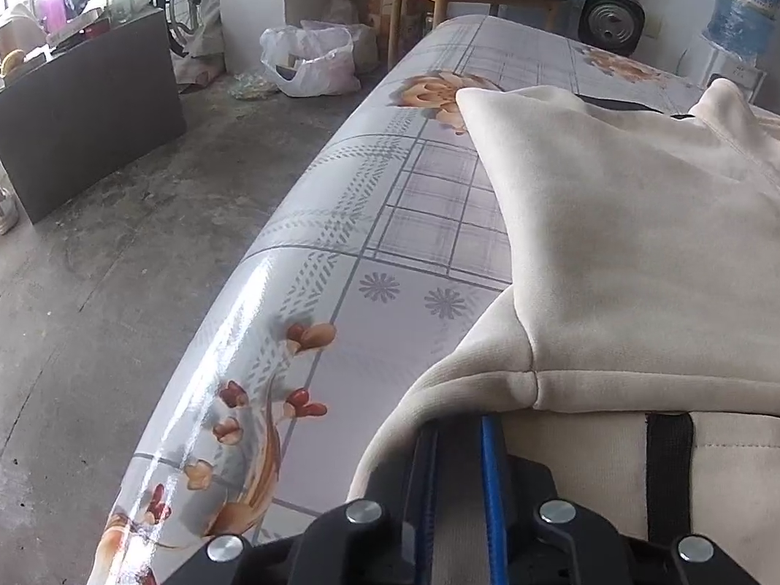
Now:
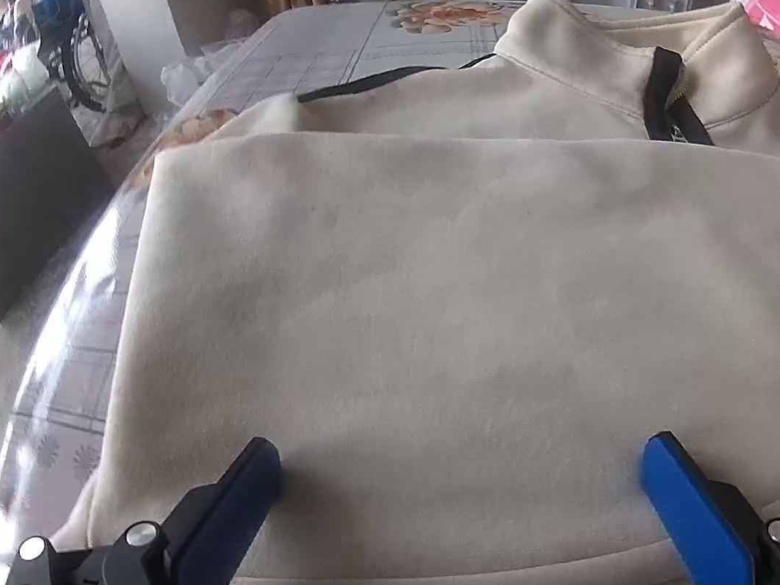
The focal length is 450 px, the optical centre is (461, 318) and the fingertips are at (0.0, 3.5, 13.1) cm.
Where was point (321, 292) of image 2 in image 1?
[652, 226]
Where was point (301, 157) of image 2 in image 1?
[607, 137]
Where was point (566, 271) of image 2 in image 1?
[771, 258]
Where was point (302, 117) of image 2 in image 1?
[590, 110]
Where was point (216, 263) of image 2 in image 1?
[582, 183]
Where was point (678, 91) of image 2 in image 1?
out of view
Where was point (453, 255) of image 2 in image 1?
[715, 230]
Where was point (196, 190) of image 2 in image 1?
[533, 128]
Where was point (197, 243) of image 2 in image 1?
[559, 165]
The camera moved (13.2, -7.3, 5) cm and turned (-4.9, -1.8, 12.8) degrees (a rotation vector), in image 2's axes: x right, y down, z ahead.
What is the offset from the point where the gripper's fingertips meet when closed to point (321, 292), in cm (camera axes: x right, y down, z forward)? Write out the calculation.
Same point in image 1: (652, 226)
Lens distortion: too large to triangulate
Depth by eye ≈ 14.3 cm
Right of the camera ≈ -4.6 cm
Down from the camera ≈ -0.9 cm
Offset = (right, down, depth) - fingertips = (-4.6, -0.9, 14.3) - (0.0, 3.5, 13.1) = (-4.6, -4.4, 1.2) cm
Between the fingers? no
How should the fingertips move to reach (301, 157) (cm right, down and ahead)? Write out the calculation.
Same point in image 1: (607, 137)
Lens distortion: too large to triangulate
Depth by eye ≈ 17.4 cm
Right of the camera ≈ -6.8 cm
Down from the camera ≈ -6.8 cm
Offset = (right, down, depth) - fingertips = (-6.8, -6.8, 17.4) - (0.0, 3.5, 13.1) = (-6.8, -10.3, 4.3) cm
Between the fingers? no
